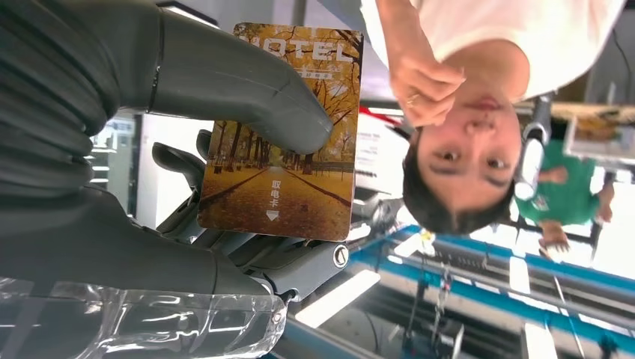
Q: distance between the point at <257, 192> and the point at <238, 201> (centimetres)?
0.8 centimetres.
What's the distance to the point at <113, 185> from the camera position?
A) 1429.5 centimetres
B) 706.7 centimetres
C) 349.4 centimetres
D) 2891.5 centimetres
C) 349.4 centimetres
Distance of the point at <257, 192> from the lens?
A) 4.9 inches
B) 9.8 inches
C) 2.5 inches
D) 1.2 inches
A) 4.9 inches
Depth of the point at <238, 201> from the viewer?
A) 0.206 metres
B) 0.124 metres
B) 0.124 metres
